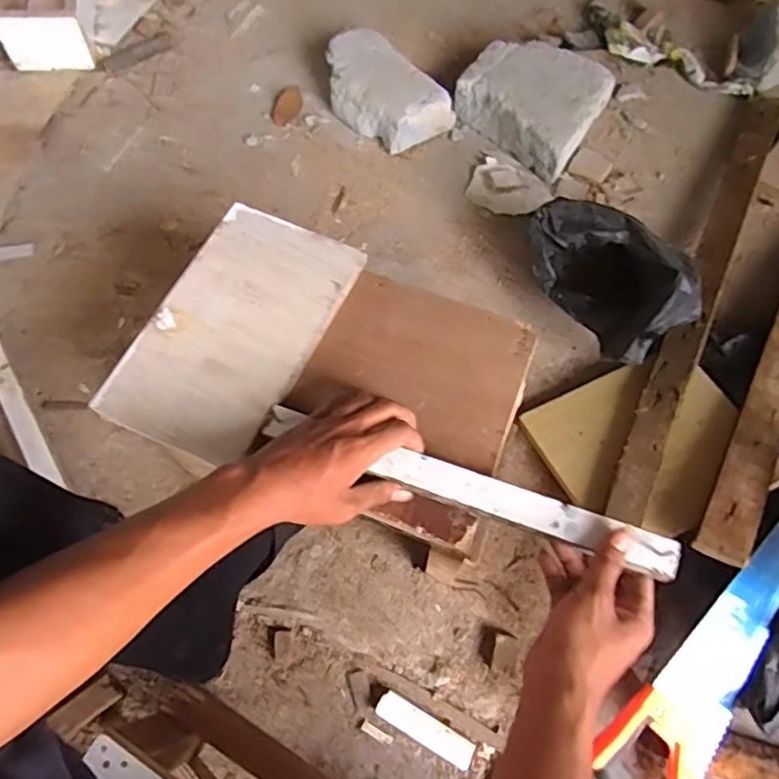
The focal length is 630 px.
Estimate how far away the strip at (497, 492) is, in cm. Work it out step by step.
Edges: (270, 418), (678, 566)
Actual size ~ 35.2 cm
Size in pixels = sqrt((678 - 270)**2 + (566 - 418)**2) = 434 px
Distance from the camera = focal length * actual size / size in pixels = 630 * 35.2 / 434 = 51.1 cm
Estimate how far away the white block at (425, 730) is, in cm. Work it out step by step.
Edges: (378, 700), (472, 760)
Actual size ~ 12.0 cm
Size in pixels = sqrt((472 - 378)**2 + (760 - 700)**2) = 112 px
Distance from the camera = focal length * actual size / size in pixels = 630 * 12.0 / 112 = 67.5 cm
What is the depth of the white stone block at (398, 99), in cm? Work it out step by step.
Edges: (330, 39), (440, 134)
Actual size ~ 22.2 cm
Size in pixels = sqrt((440 - 330)**2 + (134 - 39)**2) = 145 px
Distance from the camera = focal length * actual size / size in pixels = 630 * 22.2 / 145 = 96.5 cm
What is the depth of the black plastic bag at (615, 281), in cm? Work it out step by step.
Edges: (548, 202), (665, 334)
Actual size ~ 22.0 cm
Size in pixels = sqrt((665 - 548)**2 + (334 - 202)**2) = 176 px
Distance from the camera = focal length * actual size / size in pixels = 630 * 22.0 / 176 = 78.8 cm
